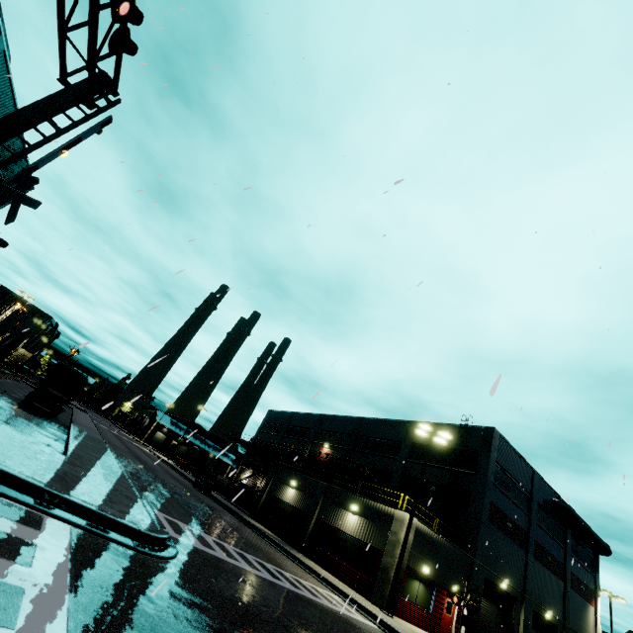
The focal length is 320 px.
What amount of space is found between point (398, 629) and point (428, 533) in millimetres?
7964

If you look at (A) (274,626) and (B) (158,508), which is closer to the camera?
(A) (274,626)

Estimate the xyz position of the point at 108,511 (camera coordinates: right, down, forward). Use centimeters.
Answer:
(-472, 443, 717)

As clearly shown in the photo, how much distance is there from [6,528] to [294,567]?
16.2 meters

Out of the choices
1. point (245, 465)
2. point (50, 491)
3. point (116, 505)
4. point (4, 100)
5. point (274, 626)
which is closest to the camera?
point (50, 491)

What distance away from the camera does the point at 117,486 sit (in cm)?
1042

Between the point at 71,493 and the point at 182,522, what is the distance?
6.49 meters

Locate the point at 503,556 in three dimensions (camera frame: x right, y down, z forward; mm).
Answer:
(14703, 18815, 24828)

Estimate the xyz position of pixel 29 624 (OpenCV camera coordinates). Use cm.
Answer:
(-290, 311, 320)

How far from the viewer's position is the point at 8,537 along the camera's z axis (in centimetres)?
453

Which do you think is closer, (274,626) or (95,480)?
(274,626)

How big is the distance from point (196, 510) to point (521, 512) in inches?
1082

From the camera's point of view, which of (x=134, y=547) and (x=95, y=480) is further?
(x=95, y=480)

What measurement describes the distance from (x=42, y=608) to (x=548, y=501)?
40.7 meters

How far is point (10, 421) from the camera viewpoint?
14.1 metres

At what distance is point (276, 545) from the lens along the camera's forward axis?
20812 millimetres

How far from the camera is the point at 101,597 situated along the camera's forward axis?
4.35m

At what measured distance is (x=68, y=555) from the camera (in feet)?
16.3

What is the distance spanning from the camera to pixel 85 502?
679 centimetres

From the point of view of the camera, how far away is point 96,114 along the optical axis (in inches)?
375

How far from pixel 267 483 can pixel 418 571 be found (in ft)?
53.9

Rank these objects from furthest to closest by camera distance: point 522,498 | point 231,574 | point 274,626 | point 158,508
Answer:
1. point 522,498
2. point 158,508
3. point 231,574
4. point 274,626

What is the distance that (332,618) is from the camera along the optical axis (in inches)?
412
